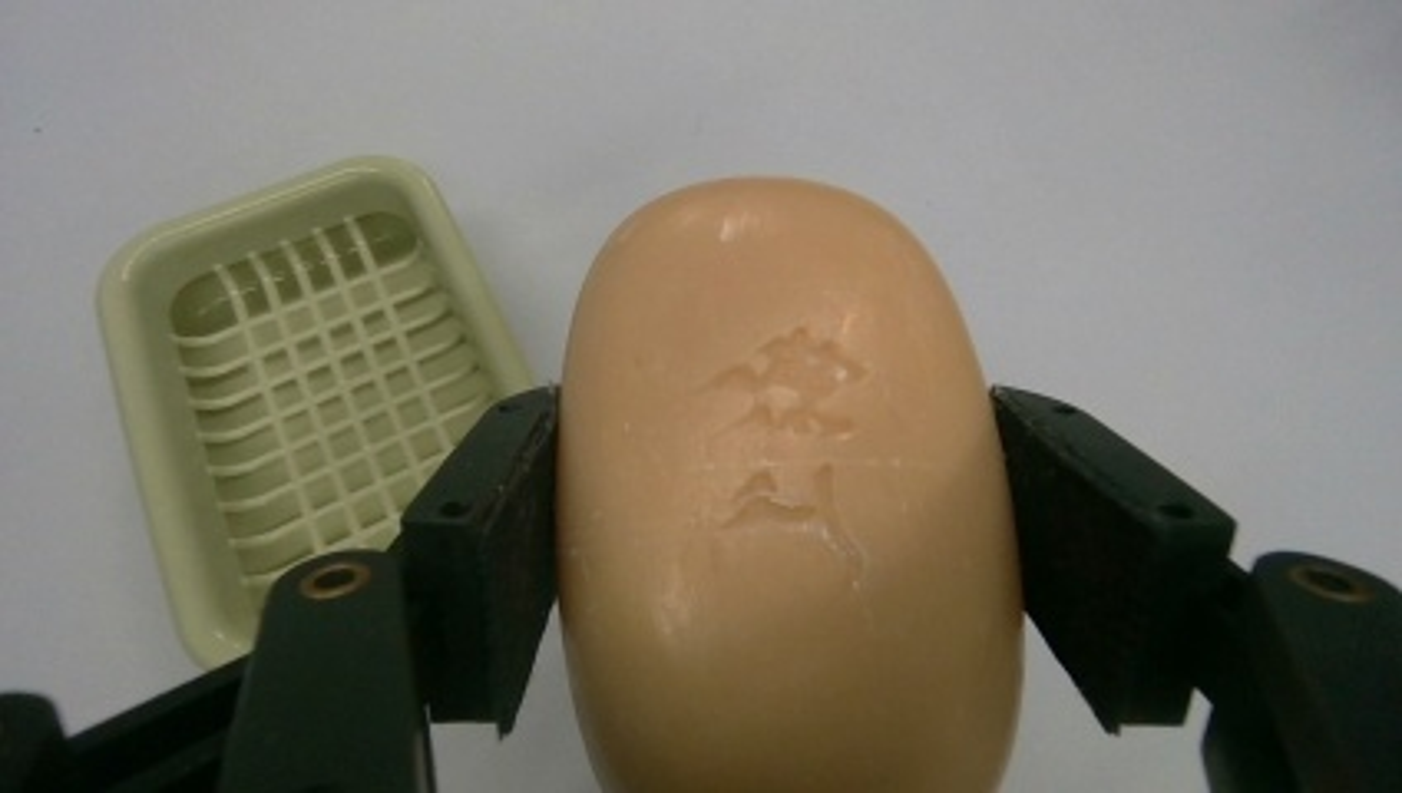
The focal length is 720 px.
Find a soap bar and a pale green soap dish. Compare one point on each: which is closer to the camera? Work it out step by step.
Soap bar: at (791, 599), depth ≈ 7.1 cm
Pale green soap dish: at (312, 355), depth ≈ 18.3 cm
Compare the depths: 7.1 < 18.3
Closer to the camera: soap bar
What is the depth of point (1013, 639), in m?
0.08
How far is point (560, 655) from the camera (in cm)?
17.2
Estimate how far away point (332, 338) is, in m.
0.18
